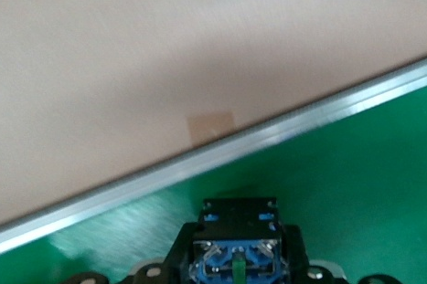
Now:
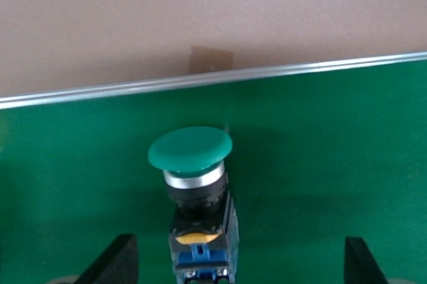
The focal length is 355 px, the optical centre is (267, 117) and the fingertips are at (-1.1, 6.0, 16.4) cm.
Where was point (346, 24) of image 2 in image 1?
[340, 45]
